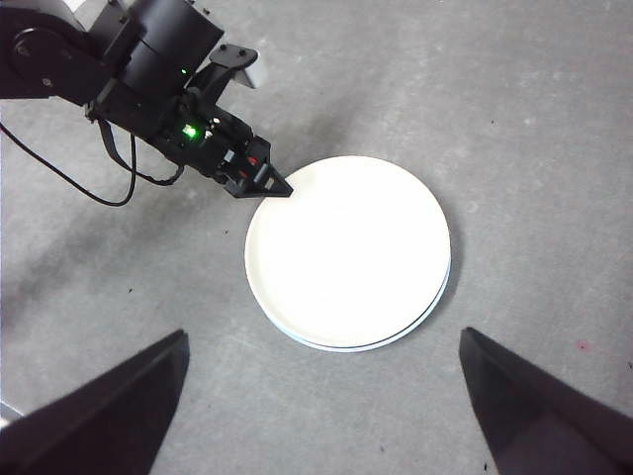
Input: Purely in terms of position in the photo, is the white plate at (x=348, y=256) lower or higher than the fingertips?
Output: Higher
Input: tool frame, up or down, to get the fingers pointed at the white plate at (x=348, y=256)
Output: Down
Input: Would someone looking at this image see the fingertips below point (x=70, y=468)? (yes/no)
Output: No
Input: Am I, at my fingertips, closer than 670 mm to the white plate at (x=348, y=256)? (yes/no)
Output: Yes
